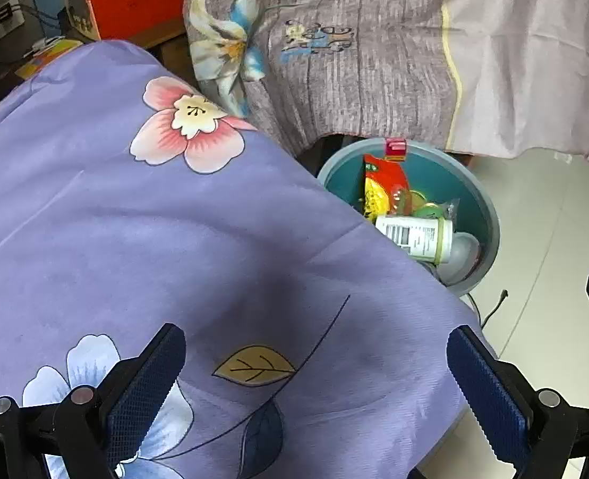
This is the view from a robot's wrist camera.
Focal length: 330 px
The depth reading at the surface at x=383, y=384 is 196 millimeters.
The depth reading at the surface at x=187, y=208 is 269 millimeters.
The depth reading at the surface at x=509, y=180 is 988 millimeters.
